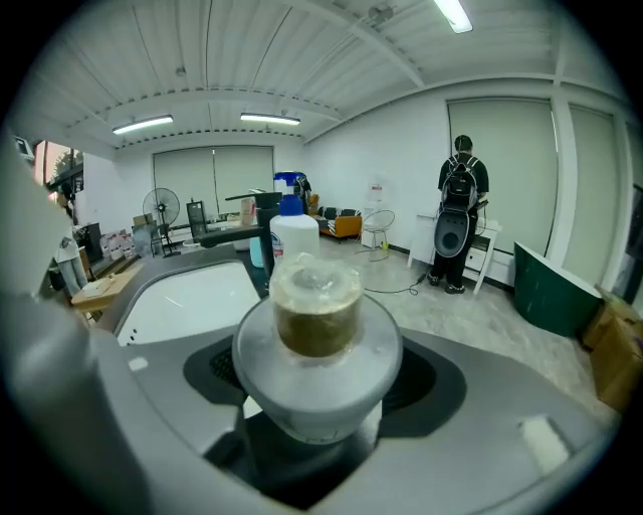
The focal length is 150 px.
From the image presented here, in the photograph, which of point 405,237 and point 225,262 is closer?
point 225,262

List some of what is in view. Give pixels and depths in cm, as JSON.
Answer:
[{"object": "bottle", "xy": [294, 237], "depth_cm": 17.3}]

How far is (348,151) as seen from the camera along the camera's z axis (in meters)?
3.125

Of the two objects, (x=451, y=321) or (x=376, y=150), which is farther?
(x=376, y=150)

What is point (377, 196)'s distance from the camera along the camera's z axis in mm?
2624

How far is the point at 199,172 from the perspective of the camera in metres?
3.241

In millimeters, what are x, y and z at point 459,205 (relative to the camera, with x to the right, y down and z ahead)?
(1310, -461, 1123)

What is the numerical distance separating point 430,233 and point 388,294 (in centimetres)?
99.1

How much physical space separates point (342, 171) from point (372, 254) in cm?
224.7

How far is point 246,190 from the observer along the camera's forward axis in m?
4.126

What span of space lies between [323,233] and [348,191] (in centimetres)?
120.0

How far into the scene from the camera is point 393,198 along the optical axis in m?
2.531

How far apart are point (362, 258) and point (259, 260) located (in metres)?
2.210

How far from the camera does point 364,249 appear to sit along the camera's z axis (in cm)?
277.7

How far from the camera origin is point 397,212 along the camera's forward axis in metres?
2.527

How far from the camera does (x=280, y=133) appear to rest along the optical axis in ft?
12.711

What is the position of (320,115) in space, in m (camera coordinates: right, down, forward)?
(-0.037, -2.966, 2.575)

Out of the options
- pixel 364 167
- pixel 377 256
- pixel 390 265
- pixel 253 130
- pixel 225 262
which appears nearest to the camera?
pixel 225 262
